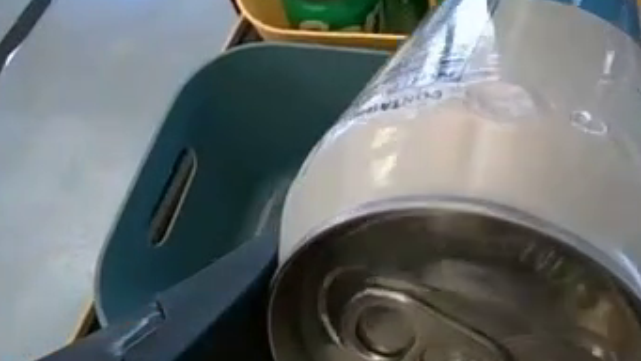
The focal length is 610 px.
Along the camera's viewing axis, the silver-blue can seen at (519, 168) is 2.7 inches out.
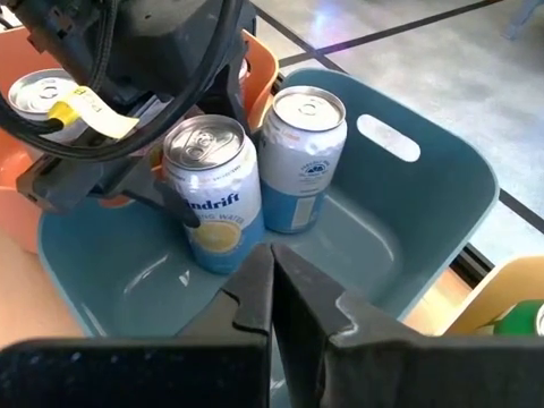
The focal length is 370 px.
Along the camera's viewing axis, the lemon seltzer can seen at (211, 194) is 9.4 inches out.
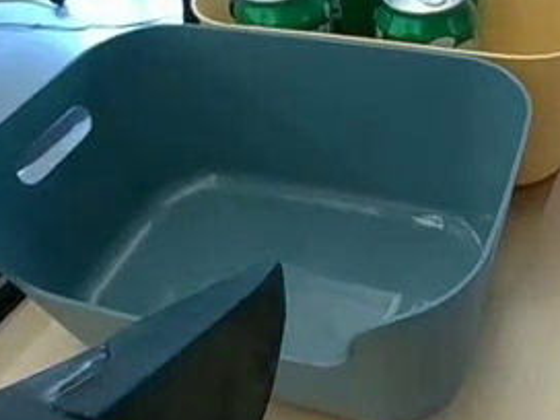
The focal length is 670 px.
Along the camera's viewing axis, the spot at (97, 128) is 17.4 inches out.
